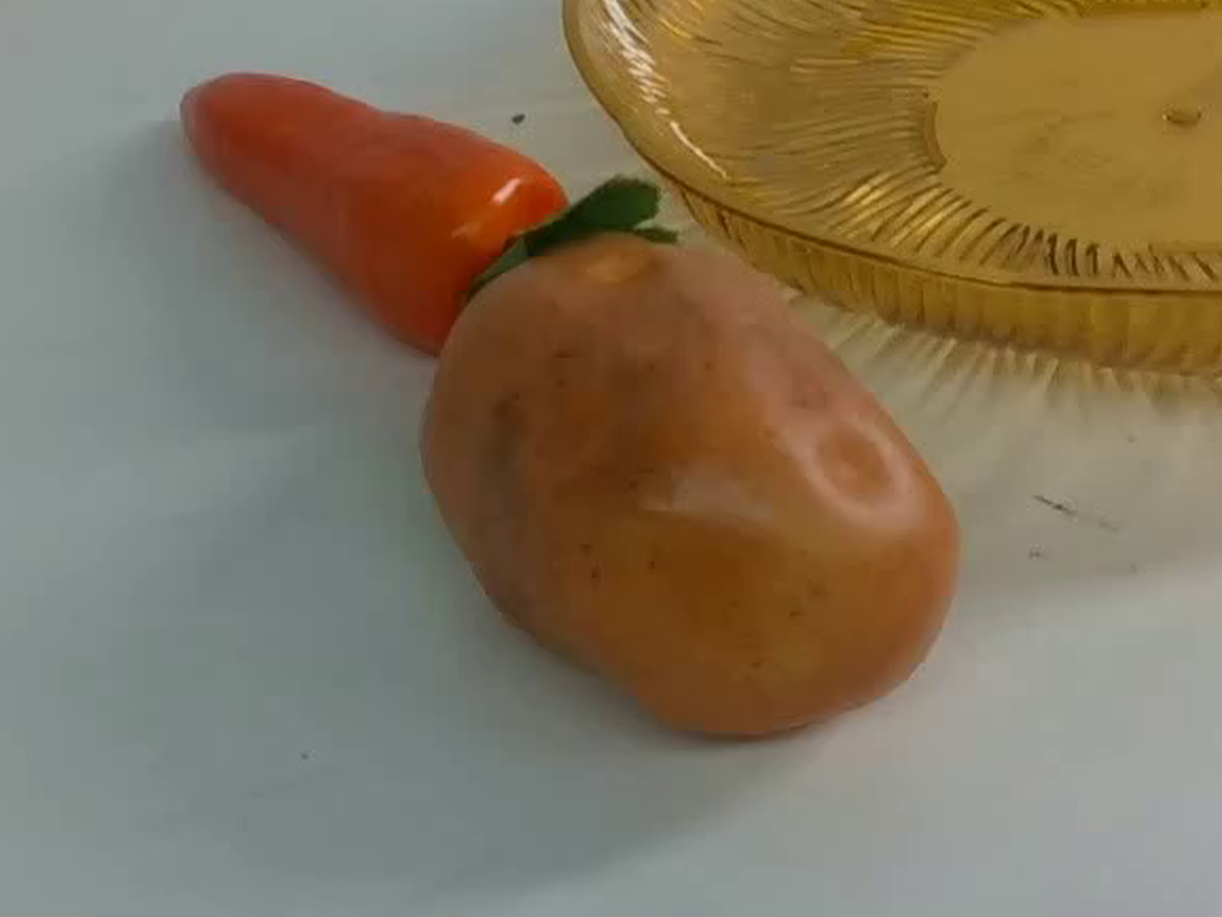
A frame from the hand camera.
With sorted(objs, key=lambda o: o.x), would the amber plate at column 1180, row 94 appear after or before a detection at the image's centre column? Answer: After.
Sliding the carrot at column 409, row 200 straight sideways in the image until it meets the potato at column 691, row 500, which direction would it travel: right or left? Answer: Right.
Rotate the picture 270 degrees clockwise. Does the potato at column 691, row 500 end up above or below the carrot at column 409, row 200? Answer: Above.
